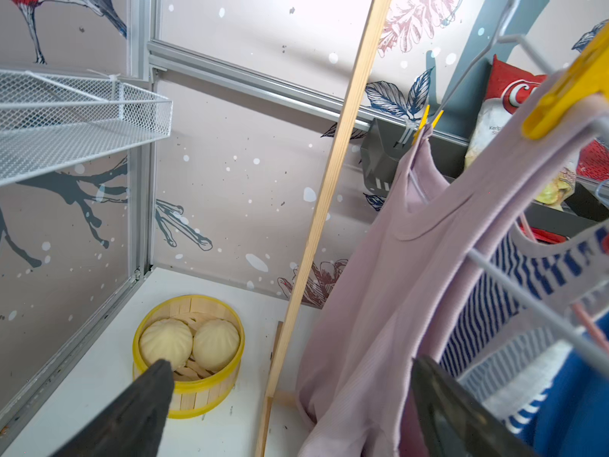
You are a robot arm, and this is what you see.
Centering the claw on the yellow clothespin at <587, 81> means moving it 103 mm right and 89 mm up.
For the fingertips to be even with the yellow clothespin at <587, 81>, the arm must advance 37 mm.
